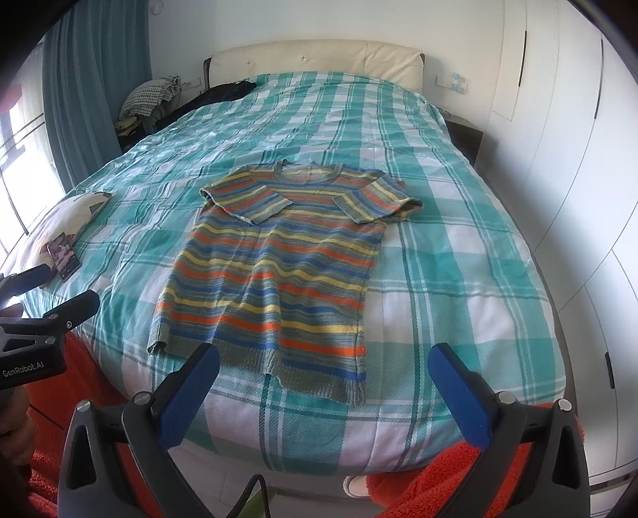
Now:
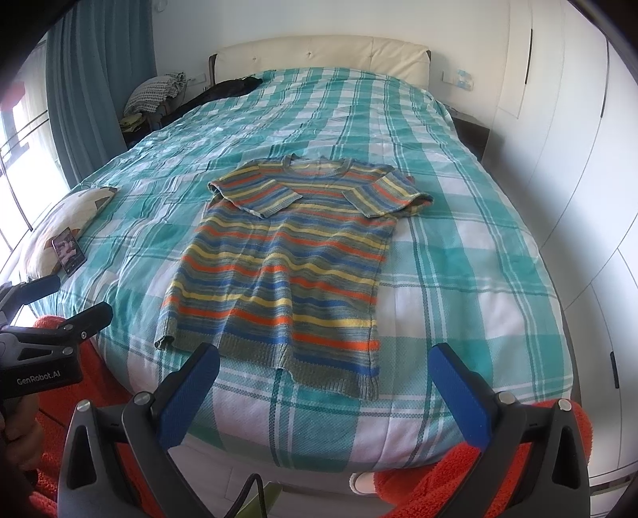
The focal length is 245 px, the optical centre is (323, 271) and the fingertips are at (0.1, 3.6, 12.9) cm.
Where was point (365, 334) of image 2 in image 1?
[351, 340]
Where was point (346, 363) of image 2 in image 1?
[334, 368]
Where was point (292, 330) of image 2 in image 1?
[280, 336]
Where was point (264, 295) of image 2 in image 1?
[253, 301]
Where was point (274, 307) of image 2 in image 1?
[263, 314]
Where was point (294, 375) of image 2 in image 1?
[282, 380]
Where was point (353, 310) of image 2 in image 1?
[341, 316]
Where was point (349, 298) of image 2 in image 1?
[336, 304]
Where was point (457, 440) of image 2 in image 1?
[446, 444]
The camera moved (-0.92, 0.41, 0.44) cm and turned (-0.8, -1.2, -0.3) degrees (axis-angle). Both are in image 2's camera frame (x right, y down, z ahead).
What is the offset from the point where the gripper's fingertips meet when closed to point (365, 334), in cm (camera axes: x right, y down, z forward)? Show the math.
Same point in image 1: (351, 340)
Lens distortion: small
Corrected for the turn = (351, 340) rotated by (0.8, 1.2, 0.3) degrees = (356, 337)
Parallax in x = 356 - 365 = -9 px, too small to triangulate
Estimated depth ≈ 26.1 cm
Right of the camera ≈ 4.6 cm
Down from the camera ≈ 6.9 cm
From the fingertips = (right, down, depth) - fingertips = (4.6, 6.9, 26.1) - (0.1, 3.6, 12.9) = (4.5, 3.3, 13.2) cm
Between the fingers? no
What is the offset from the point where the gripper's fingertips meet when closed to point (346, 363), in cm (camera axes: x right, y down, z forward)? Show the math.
Same point in image 1: (334, 368)
Lens distortion: small
Corrected for the turn = (334, 368) rotated by (0.8, 1.2, 0.3) degrees = (339, 364)
Parallax in x = 339 - 346 = -7 px, too small to triangulate
Estimated depth ≈ 25.9 cm
Right of the camera ≈ 2.6 cm
Down from the camera ≈ 10.2 cm
From the fingertips = (right, down, depth) - fingertips = (2.6, 10.2, 25.9) - (0.1, 3.6, 12.9) = (2.5, 6.6, 13.0) cm
Between the fingers? no
